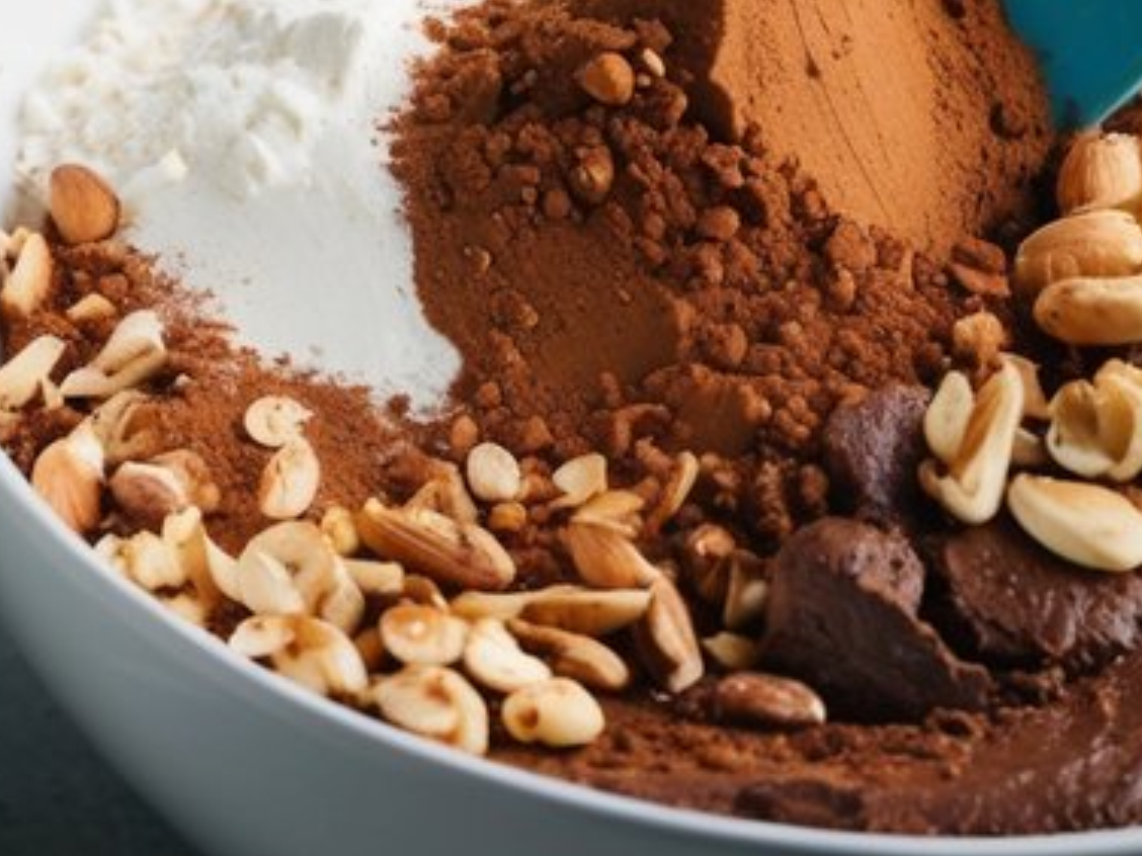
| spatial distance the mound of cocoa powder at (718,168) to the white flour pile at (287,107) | 0.046 m. |
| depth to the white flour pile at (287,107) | 0.614 m. |
